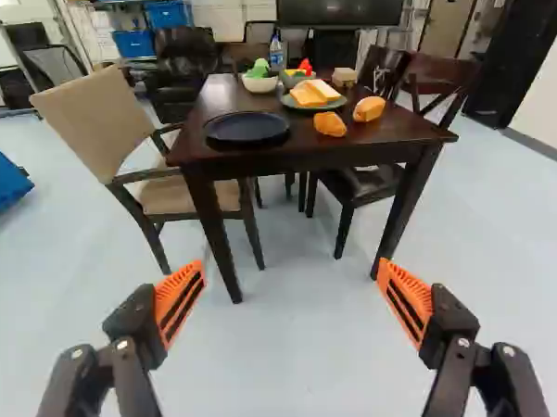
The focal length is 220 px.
empty plate position in the image: (246, 127)
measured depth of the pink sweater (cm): no pink sweater in this image
camera depth of the spot at (445, 80) (cm): 87.2
line length the spot at (525, 288) to the spot at (292, 223) (cm): 120.7
